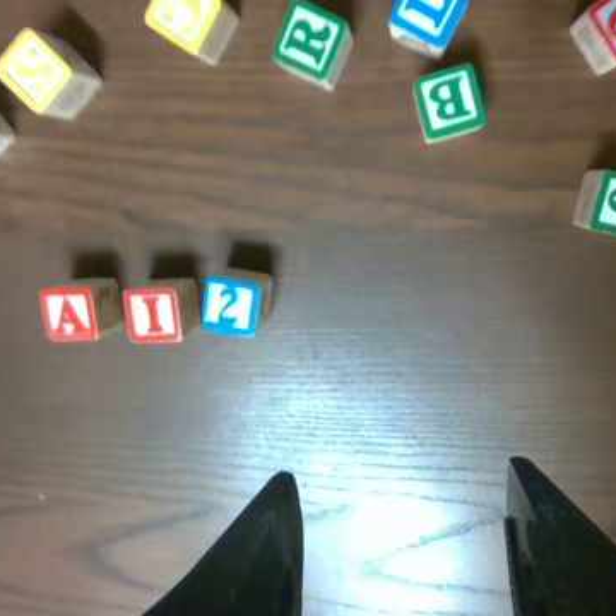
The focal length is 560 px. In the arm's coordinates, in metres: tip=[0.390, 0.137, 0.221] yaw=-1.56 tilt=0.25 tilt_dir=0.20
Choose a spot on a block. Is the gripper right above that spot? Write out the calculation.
Block: at (43, 71)
Going straight down, the gripper lands at: (407, 291)
Gap right in the picture: about -0.183 m
Gap up in the picture: about 0.115 m
Picture right, in the arm's axes = (cos(yaw), sin(yaw)) = (cos(-1.56), sin(-1.56)) = (0.011, -1.000)
Picture up, in the arm's axes = (-sin(yaw), cos(yaw)) = (1.000, 0.011)
Move = gap right * picture right + gap up * picture up = -0.183 * (0.011, -1.000) + 0.115 * (1.000, 0.011) = (0.113, 0.184) m
Target = tip + move = (0.390, 0.137) + (0.113, 0.184) = (0.503, 0.321) m
Length of the move = sqrt(0.113^2 + 0.184^2) = 0.216 m
Lined up (within 0.02 m)? 0.216 >= 0.02, so no
